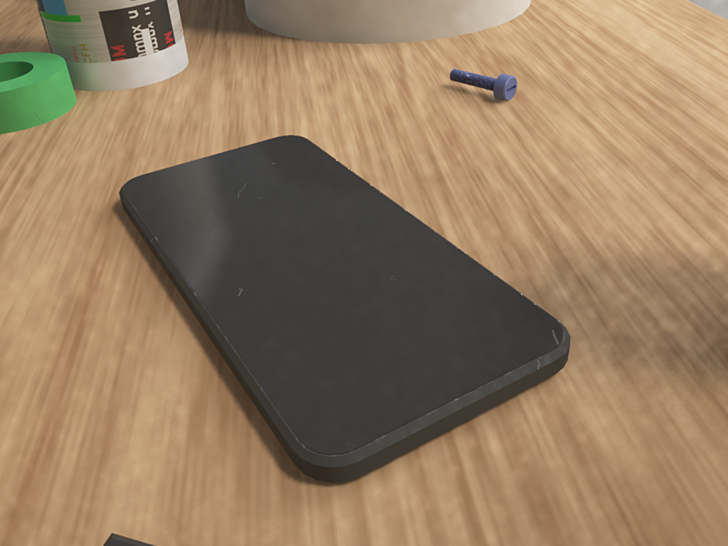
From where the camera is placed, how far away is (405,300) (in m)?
0.189

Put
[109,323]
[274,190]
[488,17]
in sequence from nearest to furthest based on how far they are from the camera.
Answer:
[109,323]
[274,190]
[488,17]

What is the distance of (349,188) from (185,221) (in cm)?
5.7

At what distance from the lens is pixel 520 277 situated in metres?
0.209

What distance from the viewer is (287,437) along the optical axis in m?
0.153

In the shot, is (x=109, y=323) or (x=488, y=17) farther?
(x=488, y=17)

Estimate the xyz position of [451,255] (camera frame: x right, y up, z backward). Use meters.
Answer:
(0.026, 0.005, -0.206)

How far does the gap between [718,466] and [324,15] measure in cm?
33.0

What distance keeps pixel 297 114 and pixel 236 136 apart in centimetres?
3.3

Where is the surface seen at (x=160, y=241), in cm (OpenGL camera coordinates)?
(-6.4, 1.0, -22.0)

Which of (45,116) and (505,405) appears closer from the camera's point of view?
(505,405)

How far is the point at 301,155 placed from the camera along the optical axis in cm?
26.7

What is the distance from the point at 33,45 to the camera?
0.433 metres

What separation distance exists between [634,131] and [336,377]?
0.190m

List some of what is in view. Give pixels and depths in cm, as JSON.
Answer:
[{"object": "phone", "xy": [338, 303], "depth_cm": 18.9}]

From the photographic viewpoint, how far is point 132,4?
34.2 cm

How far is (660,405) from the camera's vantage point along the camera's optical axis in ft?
0.540

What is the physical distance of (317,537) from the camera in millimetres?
140
